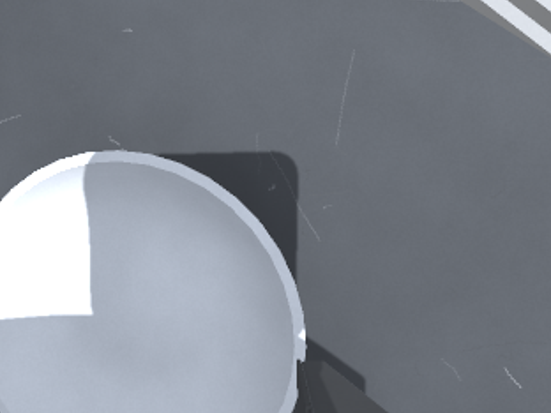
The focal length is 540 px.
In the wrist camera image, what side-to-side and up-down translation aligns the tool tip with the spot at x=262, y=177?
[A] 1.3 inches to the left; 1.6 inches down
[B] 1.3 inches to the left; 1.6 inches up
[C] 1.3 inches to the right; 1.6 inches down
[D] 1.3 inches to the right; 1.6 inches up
D
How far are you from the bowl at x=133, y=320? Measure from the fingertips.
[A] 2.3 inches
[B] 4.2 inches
A
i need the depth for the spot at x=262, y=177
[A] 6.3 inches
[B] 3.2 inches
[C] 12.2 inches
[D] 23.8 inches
A
